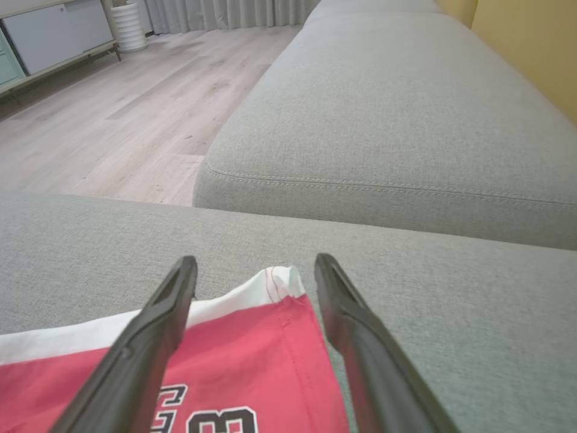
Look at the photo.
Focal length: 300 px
Query: How far is pixel (299, 345) from me, looking through this camera?
Result: Roughly 152 mm
Query: Would you say pixel (6, 63) or pixel (373, 204) is farther from the camera?
Result: Pixel (6, 63)
Query: Answer this for the image: pixel (523, 325) closer to the camera than pixel (290, 243)?
Result: Yes
